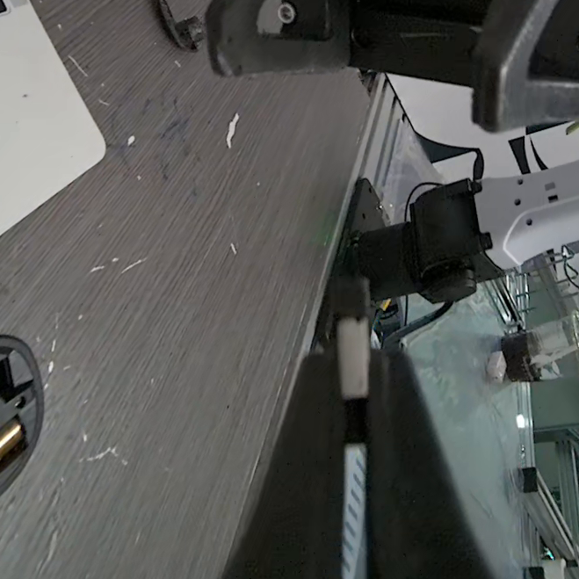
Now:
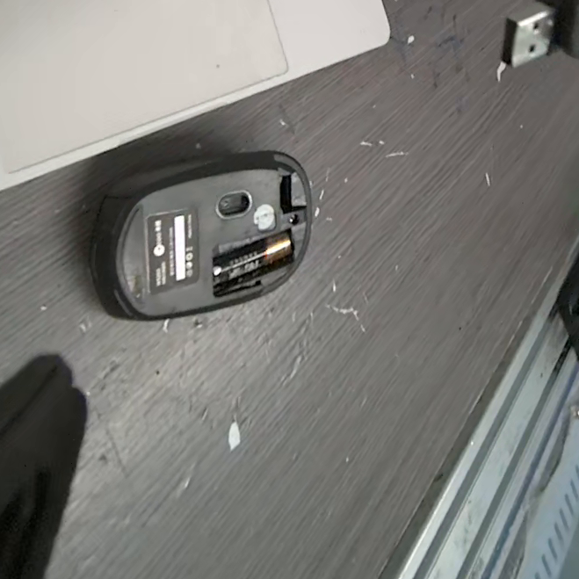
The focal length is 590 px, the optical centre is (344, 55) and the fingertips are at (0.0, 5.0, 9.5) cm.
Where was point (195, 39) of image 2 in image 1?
out of view
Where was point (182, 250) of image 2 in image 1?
out of view
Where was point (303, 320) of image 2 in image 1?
[53, 490]
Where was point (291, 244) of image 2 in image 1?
[21, 429]
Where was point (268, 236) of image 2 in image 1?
out of view
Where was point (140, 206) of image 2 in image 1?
out of view
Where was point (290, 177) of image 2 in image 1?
[7, 359]
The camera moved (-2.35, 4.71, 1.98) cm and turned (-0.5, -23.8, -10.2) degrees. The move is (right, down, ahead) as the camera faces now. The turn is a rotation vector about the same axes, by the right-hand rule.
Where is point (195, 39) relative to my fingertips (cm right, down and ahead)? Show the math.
Same point in image 1: out of view, so can't triangulate
Depth ≈ 27.1 cm
Right of the camera = (x − centre x) × depth / focal length = (195 − 344) × 27.1 / 590 = -6.8 cm
Down from the camera = (y − centre y) × depth / focal length = (39 − 55) × 27.1 / 590 = -0.7 cm
Offset = (right, down, depth) − fingertips = (-6.8, -0.7, 27.1) − (0.0, 5.0, 9.5) = (-6.8, -5.7, 17.6) cm
Would the fingertips close on that exact spot? no
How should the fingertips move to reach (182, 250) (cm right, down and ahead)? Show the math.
Same point in image 1: out of view, so can't triangulate
Depth ≈ 22.9 cm
Right of the camera ≈ -6.3 cm
Down from the camera ≈ 7.1 cm
Offset = (right, down, depth) − fingertips = (-6.3, 7.1, 22.9) − (0.0, 5.0, 9.5) = (-6.3, 2.1, 13.4) cm
Would the fingertips close on that exact spot? no
